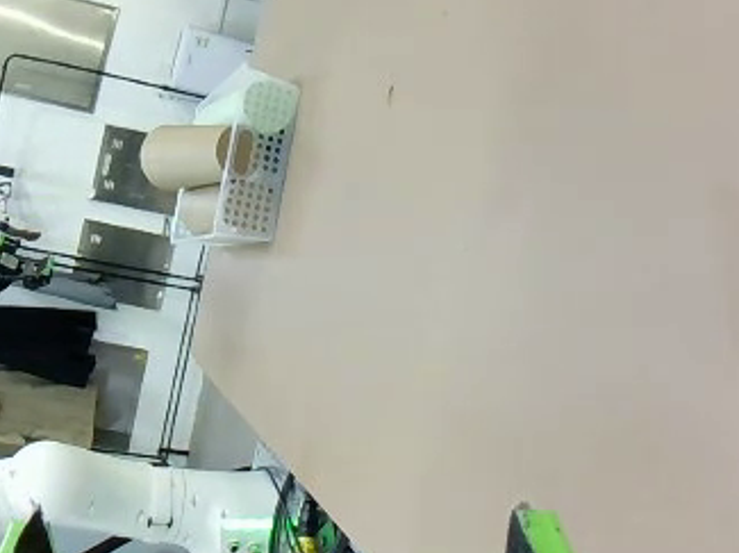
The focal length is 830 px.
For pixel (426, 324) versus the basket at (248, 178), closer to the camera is pixel (426, 324).
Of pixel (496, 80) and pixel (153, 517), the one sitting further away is pixel (153, 517).
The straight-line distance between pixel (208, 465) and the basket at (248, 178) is 3380 millimetres.
